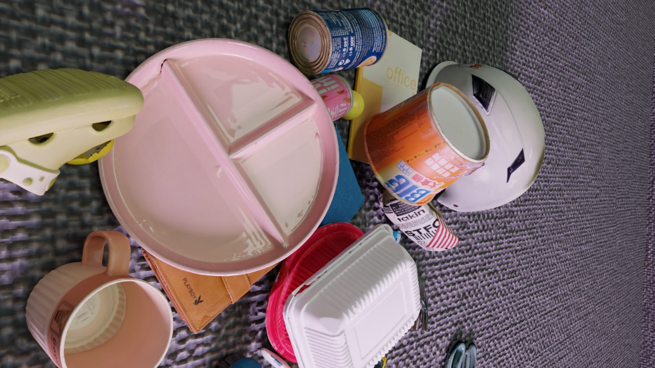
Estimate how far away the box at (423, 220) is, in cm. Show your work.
Edges: (385, 189), (447, 249)
Real size ≈ 13.7 cm
Apparent size = sqrt((447 - 385)^2 + (249 - 189)^2) = 86 px
Focal length ≈ 470 px
Depth = focal length * real size / apparent size = 470 * 13.7 / 86 = 74.9 cm
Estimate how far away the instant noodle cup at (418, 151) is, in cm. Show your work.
Edges: (373, 172), (481, 116)
Real size ≈ 16.6 cm
Apparent size = sqrt((481 - 373)^2 + (172 - 116)^2) = 122 px
Depth = focal length * real size / apparent size = 470 * 16.6 / 122 = 64.0 cm
